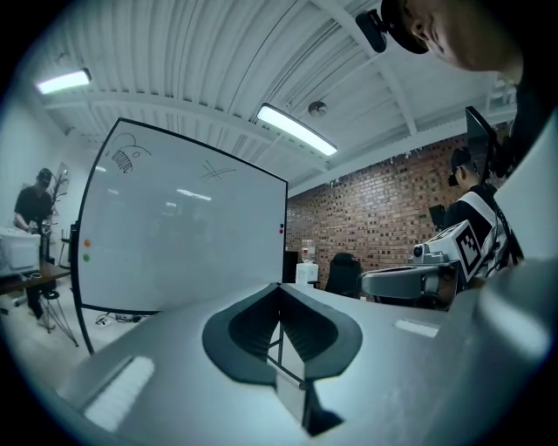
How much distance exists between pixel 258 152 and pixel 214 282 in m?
2.419

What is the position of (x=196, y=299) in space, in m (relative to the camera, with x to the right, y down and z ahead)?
(-0.407, 0.396, 0.534)

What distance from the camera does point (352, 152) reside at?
2.117 metres

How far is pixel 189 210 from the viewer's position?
22.45 inches

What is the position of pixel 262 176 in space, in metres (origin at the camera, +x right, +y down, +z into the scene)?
(-0.112, -0.309, 0.907)

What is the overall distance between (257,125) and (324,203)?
6.038ft

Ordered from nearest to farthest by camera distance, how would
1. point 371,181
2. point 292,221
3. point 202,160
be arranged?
point 202,160 → point 371,181 → point 292,221

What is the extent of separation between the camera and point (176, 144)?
20.69 inches

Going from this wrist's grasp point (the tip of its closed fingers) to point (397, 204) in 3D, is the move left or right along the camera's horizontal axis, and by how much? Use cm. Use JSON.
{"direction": "right", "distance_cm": 161.0}

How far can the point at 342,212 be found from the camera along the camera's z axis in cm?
218.2

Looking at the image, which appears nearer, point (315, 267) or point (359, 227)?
point (359, 227)

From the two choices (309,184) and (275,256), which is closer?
(275,256)

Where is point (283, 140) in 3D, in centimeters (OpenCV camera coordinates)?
(8.6, -132.4, 200.9)

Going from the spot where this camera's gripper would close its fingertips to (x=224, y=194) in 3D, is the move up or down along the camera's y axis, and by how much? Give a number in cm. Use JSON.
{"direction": "up", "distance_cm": 19.5}

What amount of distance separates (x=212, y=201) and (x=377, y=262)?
2.093 m

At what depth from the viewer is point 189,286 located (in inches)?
20.64

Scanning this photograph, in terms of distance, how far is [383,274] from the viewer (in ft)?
0.396

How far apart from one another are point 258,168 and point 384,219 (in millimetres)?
1814

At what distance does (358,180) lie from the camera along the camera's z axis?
1.974 metres

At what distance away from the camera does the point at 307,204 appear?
9.700ft

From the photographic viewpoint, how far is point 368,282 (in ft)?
0.422

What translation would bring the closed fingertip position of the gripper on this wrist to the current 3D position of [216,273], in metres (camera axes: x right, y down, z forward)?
(-0.333, 0.228, 0.517)

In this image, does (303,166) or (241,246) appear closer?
(241,246)

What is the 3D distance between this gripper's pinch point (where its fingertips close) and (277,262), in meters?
0.852

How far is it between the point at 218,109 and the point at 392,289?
2292 millimetres

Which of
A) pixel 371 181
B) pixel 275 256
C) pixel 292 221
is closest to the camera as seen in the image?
pixel 275 256

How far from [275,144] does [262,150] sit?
48.4cm
